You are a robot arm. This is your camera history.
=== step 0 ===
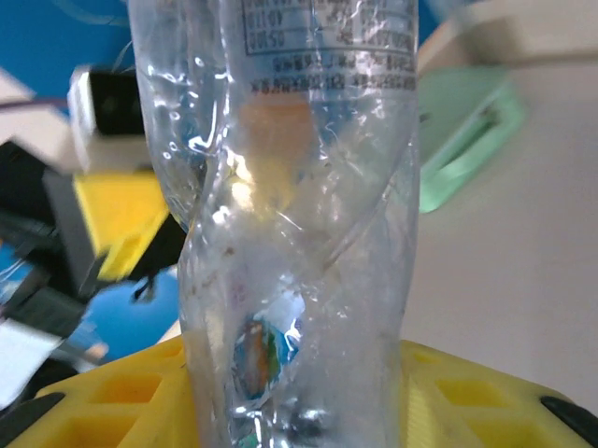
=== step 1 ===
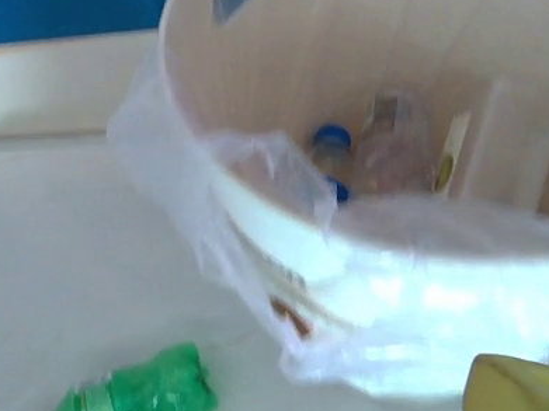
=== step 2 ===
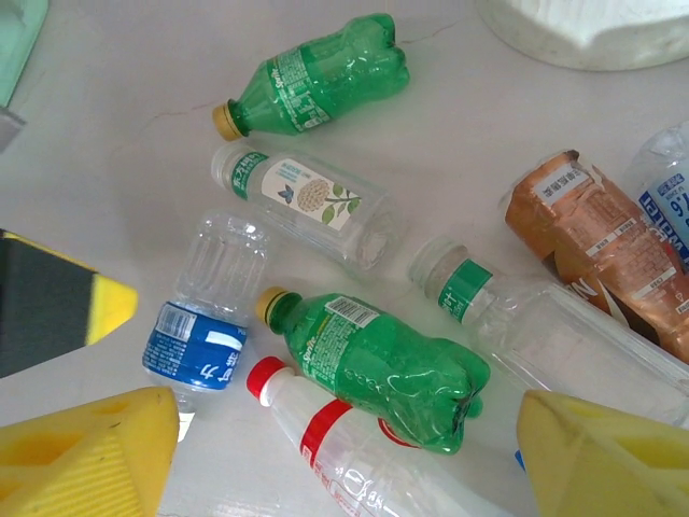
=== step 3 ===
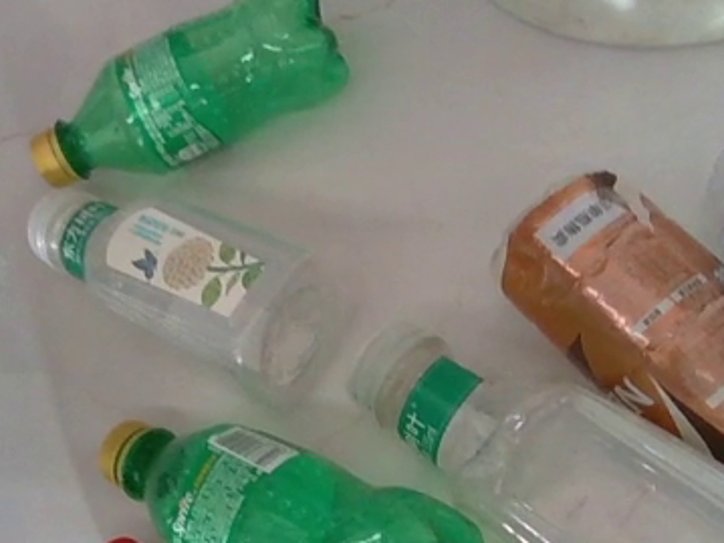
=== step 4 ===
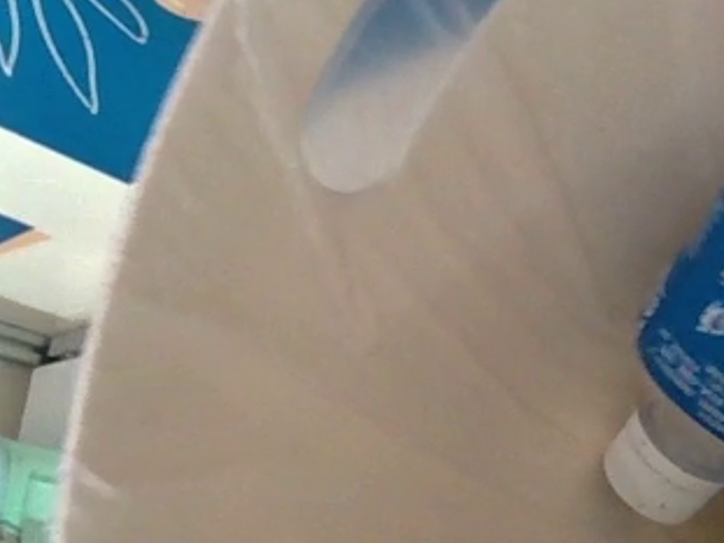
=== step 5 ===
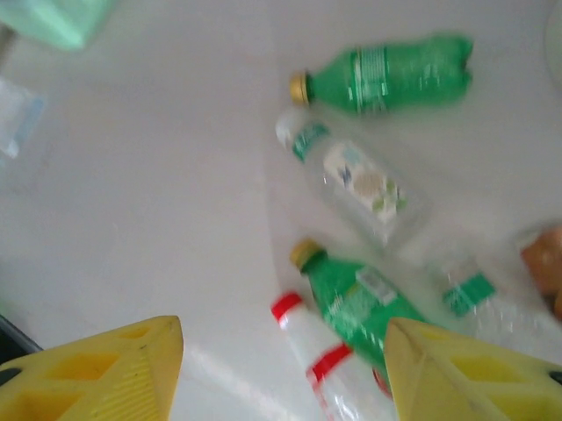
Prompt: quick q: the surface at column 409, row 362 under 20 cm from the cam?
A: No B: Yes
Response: B

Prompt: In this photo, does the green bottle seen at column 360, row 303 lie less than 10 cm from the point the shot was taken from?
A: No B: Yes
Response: A

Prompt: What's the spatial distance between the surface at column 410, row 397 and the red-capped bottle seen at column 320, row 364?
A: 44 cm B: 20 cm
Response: B

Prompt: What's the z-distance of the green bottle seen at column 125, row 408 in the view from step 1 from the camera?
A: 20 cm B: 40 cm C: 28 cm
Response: B

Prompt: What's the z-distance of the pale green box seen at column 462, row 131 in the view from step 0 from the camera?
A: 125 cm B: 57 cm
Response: B

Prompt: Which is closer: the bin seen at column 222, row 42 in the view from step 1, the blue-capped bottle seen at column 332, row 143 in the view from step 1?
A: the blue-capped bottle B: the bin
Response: B

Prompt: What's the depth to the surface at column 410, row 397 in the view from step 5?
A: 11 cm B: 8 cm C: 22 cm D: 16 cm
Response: B

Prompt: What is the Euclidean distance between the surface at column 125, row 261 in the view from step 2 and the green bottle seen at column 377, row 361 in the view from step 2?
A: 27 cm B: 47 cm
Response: A

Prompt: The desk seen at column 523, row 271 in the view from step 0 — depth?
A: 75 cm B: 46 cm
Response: B

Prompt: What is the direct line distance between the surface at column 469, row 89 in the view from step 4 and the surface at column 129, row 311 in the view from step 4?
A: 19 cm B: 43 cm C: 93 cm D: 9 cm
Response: D

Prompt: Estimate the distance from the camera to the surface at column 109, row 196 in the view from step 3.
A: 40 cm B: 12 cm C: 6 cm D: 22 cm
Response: A

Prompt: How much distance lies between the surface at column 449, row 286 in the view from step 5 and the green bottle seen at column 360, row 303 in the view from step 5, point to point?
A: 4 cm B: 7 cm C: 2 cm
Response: B

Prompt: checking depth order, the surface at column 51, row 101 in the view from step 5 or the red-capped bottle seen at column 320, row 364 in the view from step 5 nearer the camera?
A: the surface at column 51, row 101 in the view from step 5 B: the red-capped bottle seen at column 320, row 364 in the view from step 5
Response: B

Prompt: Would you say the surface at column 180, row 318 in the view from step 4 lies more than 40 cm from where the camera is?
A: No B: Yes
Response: A

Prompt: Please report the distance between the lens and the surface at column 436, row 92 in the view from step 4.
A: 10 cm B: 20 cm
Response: B

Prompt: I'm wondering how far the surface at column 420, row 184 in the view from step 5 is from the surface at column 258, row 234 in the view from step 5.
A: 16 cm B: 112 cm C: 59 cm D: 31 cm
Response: A

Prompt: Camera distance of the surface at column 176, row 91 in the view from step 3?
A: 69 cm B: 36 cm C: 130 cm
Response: B

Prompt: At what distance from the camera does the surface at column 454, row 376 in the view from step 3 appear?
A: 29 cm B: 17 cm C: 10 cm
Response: A

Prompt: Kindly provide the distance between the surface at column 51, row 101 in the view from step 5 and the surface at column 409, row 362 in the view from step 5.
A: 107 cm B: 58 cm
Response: B

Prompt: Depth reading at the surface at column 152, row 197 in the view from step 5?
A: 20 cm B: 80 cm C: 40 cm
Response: C

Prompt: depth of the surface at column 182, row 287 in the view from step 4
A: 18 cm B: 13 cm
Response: A

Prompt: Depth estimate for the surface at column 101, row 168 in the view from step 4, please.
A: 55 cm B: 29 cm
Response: A

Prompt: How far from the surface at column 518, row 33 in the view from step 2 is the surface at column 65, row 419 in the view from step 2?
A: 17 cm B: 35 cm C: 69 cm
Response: B

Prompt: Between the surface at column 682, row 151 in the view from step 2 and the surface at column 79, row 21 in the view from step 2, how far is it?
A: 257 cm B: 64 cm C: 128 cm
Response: B

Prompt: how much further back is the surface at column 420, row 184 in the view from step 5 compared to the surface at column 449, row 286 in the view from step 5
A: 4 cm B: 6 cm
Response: B

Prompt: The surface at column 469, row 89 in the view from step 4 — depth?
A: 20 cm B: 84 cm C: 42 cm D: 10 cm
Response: A

